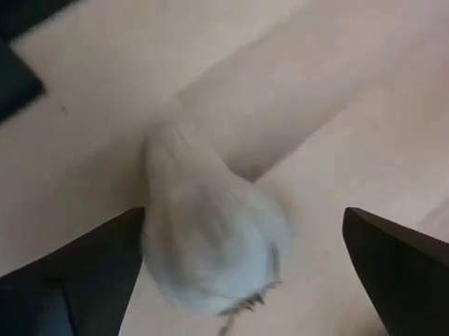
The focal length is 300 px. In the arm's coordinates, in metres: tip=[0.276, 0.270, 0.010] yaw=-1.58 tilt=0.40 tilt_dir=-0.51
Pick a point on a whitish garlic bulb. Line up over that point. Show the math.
Whitish garlic bulb: pixel (210, 232)
Spot straight below the gripper: (246, 221)
Error right in the image ≈ -0.016 m
Error up in the image ≈ -0.001 m
Image right, in the arm's axes = (cos(yaw), sin(yaw)) = (cos(-1.58), sin(-1.58)) = (-0.009, -1.000)
Image up, in the arm's axes = (-sin(yaw), cos(yaw)) = (1.000, -0.009)
Move = error right * image right + error up * image up = -0.016 * (-0.009, -1.000) + (-0.001) * (1.000, -0.009) = (-0.001, 0.016) m
New position = tip + move = (0.276, 0.270) + (-0.001, 0.016) = (0.275, 0.286) m
Length of the move = sqrt((-0.001)^2 + 0.016^2) = 0.016 m
Lined up already (within 0.02 m)? 0.016 < 0.02, so yes
